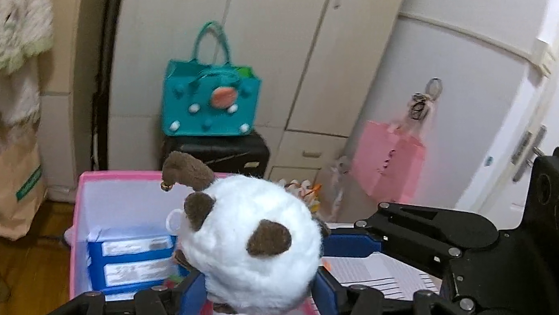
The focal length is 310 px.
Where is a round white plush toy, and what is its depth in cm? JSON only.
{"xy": [257, 245], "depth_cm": 13.1}
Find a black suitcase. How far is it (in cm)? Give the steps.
Pixel: (220, 155)
Edges: (163, 143), (270, 155)
Apparent size = √((270 - 163)² + (155 - 143)²) = 108 px
Real size ≈ 36.1 cm
Depth = focal length × real size / apparent size = 310 × 36.1 / 108 = 103.6 cm
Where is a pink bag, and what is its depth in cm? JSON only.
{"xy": [391, 163], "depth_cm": 103.7}
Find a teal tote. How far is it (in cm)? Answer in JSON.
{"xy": [212, 101], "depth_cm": 86.0}
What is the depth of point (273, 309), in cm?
13.7
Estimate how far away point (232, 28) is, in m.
0.911
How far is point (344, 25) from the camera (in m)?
1.007
